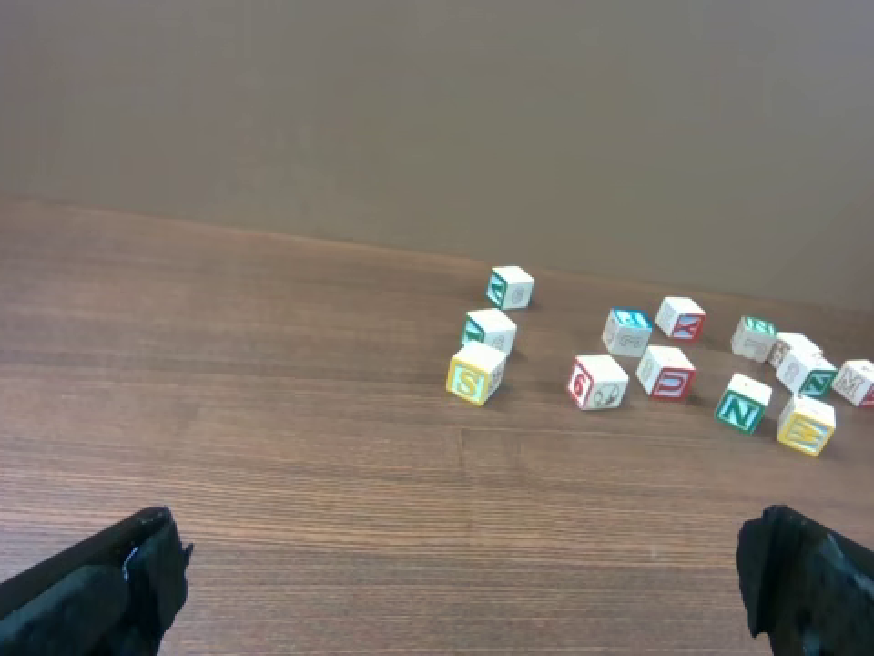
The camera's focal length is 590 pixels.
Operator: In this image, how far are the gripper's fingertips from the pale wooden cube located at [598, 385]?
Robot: roughly 13.2 inches
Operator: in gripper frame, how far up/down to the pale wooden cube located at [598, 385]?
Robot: 5.8 inches down
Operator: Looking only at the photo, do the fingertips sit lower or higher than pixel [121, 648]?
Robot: higher
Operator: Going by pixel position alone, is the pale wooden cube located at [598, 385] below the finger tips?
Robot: no
